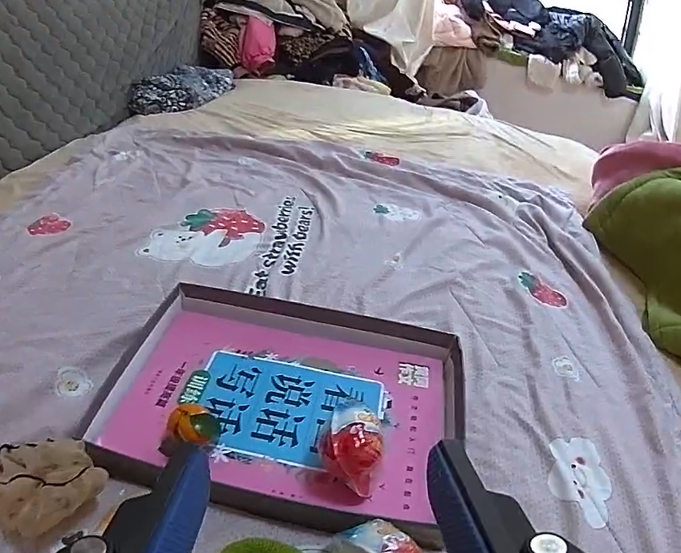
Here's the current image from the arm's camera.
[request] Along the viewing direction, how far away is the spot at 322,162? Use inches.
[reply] about 36 in
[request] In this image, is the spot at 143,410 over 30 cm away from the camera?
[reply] yep
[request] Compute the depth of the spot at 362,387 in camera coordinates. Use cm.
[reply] about 46 cm
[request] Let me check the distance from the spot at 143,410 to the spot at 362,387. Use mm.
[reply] about 203 mm
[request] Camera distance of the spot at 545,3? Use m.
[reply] about 2.77 m
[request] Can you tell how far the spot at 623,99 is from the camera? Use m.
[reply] about 2.46 m
